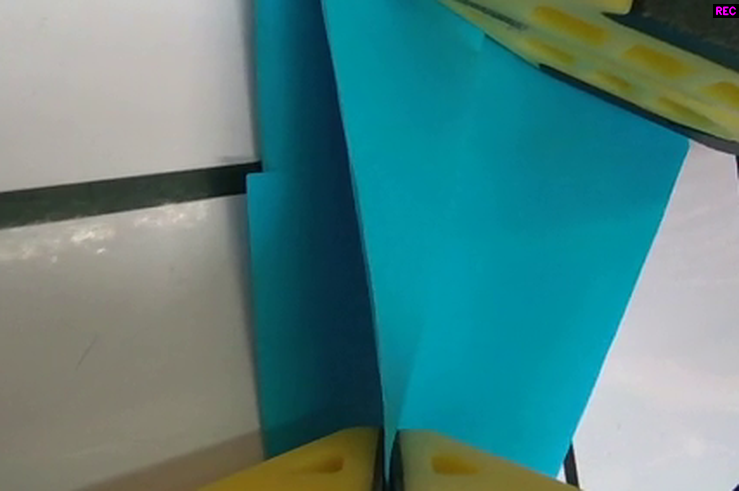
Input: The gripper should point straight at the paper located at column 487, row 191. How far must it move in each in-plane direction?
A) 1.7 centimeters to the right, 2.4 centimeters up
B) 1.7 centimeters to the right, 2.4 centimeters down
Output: A
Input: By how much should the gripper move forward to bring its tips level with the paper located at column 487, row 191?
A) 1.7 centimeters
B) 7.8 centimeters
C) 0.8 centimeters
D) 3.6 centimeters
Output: D
